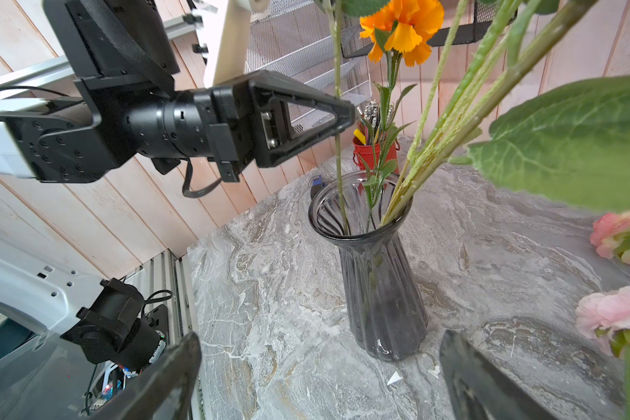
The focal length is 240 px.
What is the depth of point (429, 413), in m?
0.268
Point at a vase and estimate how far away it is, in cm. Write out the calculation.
Position in the image: (388, 318)
Edges: (346, 174), (414, 353)
Size in the image = √((414 - 346)² + (353 - 174)²) = 191 px
Physical size ≈ 22.2 cm
Distance from the camera = focal length · physical size / size in the image = 240 · 22.2 / 191 = 27.9 cm
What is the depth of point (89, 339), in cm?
34.1
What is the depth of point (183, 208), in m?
0.687
